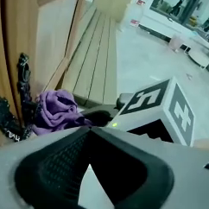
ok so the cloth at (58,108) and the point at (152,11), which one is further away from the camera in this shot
Farther: the point at (152,11)

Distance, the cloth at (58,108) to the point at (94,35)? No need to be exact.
About 117 centimeters apart.

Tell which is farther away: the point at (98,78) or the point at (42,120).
The point at (98,78) is further away.

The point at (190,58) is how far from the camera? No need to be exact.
It's roughly 227 centimeters from the lens.

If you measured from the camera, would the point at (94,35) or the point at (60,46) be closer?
The point at (60,46) sits closer.

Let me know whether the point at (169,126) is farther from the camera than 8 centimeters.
yes

